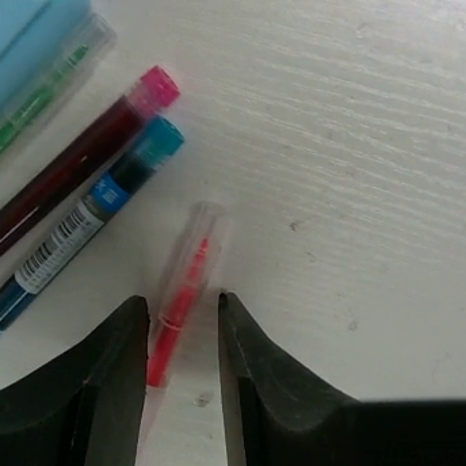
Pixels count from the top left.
Question: If someone who confuses left with right were asked to point at the object on the left here, which would they point at, the red pen @ column 201, row 247 or the green pen @ column 92, row 42?
Answer: the red pen

Question: Suppose a light puff of air blows the green pen @ column 92, row 42 slightly toward the camera's right. Do the green pen @ column 92, row 42 and the red pen @ column 201, row 247 end up closer together or further apart?
Answer: closer together

